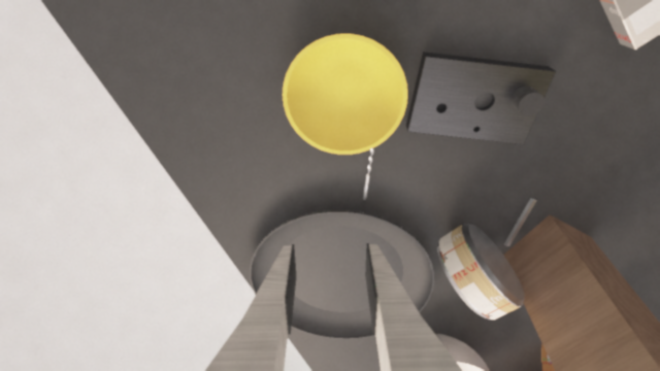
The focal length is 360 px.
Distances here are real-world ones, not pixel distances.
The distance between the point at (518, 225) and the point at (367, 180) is 16 cm.
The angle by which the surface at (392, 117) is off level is 61 deg.
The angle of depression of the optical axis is 56 deg.
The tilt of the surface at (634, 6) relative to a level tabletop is 0 deg.
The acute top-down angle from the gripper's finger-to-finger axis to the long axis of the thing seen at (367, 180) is 85 deg.
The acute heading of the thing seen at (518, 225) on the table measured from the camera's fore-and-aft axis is 4 deg.
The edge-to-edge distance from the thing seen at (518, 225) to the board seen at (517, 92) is 7 cm.
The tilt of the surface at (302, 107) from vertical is 39 deg.
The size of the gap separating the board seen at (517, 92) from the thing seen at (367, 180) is 3 cm.
